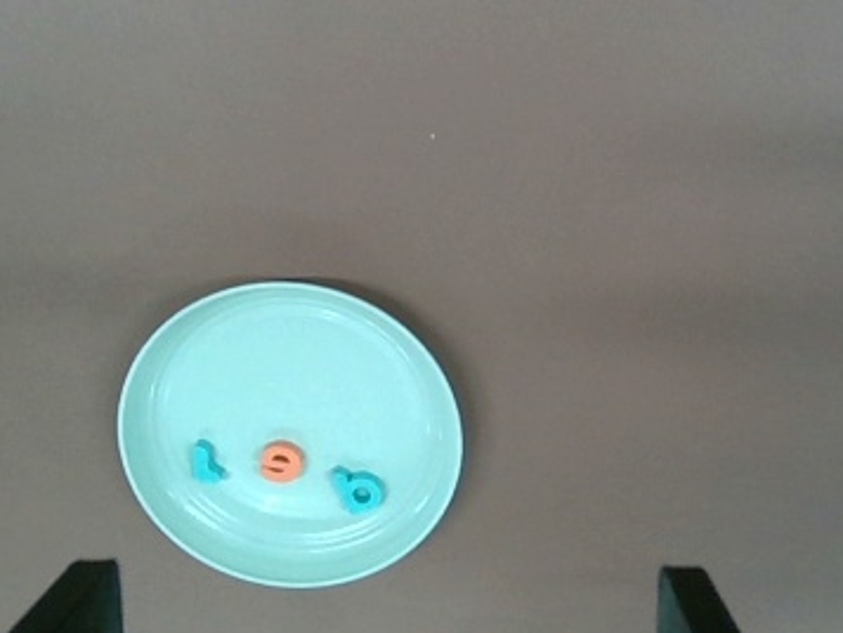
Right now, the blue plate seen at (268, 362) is 15.0 inches from the gripper tips.
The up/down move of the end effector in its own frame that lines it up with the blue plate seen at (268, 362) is 1.8 inches down.
